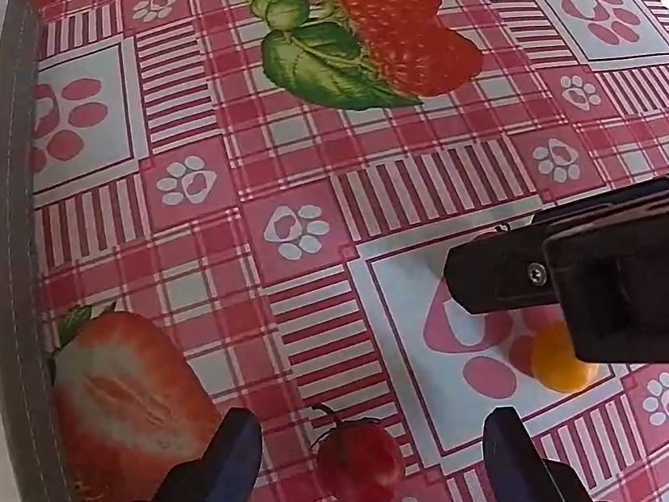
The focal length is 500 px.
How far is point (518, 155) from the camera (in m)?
0.169
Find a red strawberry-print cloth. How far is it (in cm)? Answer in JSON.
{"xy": [284, 235], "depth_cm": 15.0}
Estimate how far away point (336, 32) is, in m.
0.176
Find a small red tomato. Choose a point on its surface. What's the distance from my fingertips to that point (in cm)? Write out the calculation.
Where the fingertips would meet: pixel (371, 419), depth ≈ 13.1 cm
Small red tomato: pixel (359, 461), depth ≈ 11.9 cm
Ahead = object depth - fingertip depth = 11.9 - 13.1 = -1.2 cm
Right of the fingertips ≈ -0.3 cm
Down from the fingertips ≈ 0.8 cm
Straight-line distance = √(ahead² + right² + down²) = √((-1.2)² + (-0.3)² + 0.8²) = 1.5 cm
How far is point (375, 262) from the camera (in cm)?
15.1
